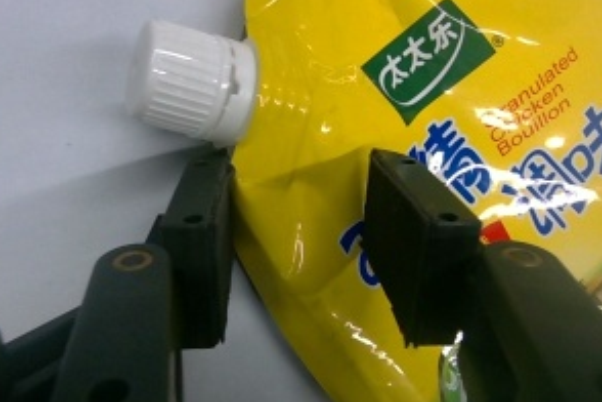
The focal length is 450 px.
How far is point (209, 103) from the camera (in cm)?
8.5
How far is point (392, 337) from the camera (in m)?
0.101
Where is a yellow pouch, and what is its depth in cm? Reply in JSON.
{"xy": [512, 72], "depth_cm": 11.3}
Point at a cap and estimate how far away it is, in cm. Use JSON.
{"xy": [191, 76], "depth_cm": 8.3}
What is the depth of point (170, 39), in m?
0.082
